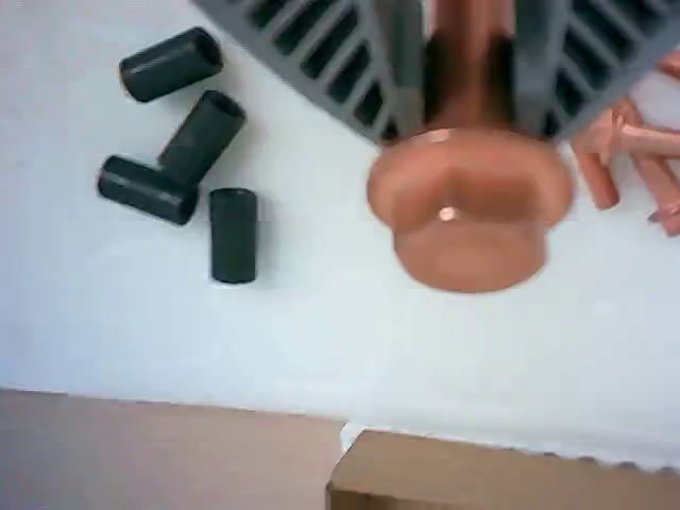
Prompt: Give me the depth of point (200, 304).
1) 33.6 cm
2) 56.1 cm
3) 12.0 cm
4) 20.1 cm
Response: 1

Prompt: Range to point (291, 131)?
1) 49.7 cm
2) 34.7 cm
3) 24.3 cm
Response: 2

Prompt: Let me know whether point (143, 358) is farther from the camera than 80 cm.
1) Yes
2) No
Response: 2

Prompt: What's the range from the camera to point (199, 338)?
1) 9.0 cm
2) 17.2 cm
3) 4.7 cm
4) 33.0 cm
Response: 4

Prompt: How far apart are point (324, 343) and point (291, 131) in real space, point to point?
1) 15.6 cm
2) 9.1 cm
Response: 1

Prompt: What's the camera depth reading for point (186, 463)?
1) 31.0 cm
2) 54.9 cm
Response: 1

